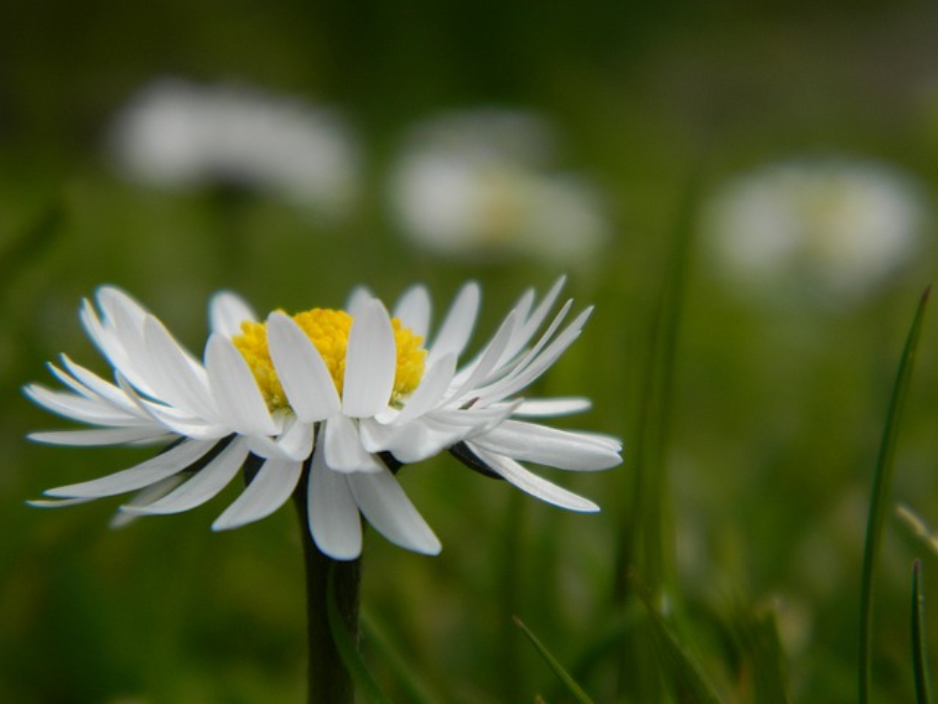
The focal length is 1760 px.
Query: Which one's further back, the blurred white flower seen at 239,144 or the yellow pollen disc?
Result: the blurred white flower
Query: I'd like the distance from the camera to the curved petal seen at 138,473. [cm] No need to be exact. Don't use digits.
Result: six centimetres
